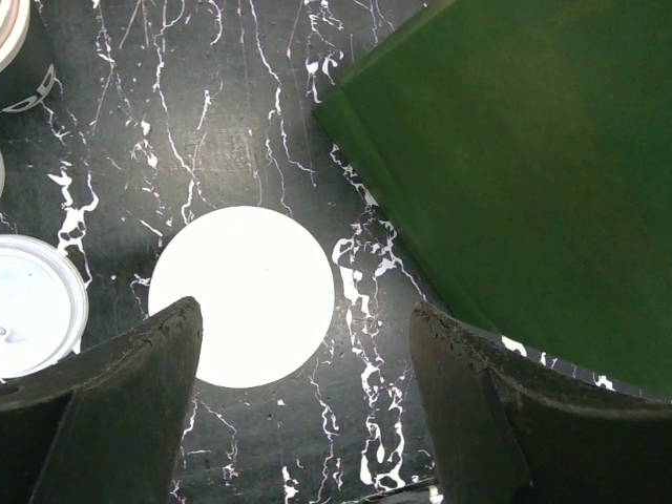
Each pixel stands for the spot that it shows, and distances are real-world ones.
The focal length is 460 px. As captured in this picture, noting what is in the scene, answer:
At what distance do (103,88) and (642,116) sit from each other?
0.945 feet

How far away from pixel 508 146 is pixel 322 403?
247 mm

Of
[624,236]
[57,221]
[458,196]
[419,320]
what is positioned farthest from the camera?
[57,221]

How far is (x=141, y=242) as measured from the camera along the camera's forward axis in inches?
11.74

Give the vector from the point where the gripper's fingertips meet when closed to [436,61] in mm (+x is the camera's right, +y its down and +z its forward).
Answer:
(50, -95, 34)

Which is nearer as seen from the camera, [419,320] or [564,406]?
[564,406]

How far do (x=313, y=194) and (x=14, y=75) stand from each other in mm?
193

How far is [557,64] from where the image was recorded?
0.451ft

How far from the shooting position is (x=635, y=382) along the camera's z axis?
23.3 centimetres

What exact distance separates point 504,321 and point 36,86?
318mm

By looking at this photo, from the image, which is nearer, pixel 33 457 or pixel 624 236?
pixel 33 457

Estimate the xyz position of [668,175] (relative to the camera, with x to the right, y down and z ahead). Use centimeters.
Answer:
(9.4, -2.1, 13.2)

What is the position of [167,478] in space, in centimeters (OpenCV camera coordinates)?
(-4.3, 5.8, 11.2)

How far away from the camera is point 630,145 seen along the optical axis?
5.32 inches

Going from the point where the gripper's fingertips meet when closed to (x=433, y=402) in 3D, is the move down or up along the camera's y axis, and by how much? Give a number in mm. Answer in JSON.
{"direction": "down", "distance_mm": 20}

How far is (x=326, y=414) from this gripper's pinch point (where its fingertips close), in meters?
0.23

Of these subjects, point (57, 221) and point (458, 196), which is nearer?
point (458, 196)

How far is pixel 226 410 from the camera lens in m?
0.33

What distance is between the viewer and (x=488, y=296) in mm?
300

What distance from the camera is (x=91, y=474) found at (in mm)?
72

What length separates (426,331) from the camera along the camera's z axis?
0.13 metres

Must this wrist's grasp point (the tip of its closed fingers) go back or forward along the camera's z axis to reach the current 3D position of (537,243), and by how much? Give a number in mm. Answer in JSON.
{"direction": "forward", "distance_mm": 63}

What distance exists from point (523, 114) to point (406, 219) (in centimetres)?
16.2

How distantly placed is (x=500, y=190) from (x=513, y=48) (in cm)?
7.2

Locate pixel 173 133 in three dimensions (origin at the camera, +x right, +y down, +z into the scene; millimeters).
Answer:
(-109, -79, 299)

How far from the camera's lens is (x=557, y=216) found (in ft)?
0.61

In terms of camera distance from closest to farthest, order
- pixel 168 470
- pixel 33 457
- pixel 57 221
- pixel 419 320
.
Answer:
1. pixel 33 457
2. pixel 168 470
3. pixel 419 320
4. pixel 57 221
